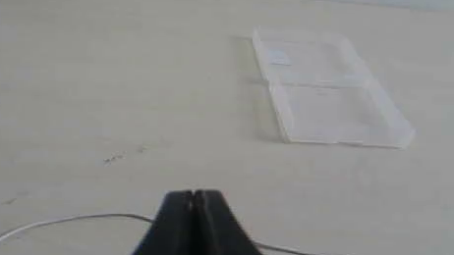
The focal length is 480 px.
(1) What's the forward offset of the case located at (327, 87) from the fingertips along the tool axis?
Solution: Approximately 36.9 cm.
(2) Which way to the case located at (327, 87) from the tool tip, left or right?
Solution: Right.
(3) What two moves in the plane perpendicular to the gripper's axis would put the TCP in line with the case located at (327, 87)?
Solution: Right: 14.2 cm, down: 9.3 cm.
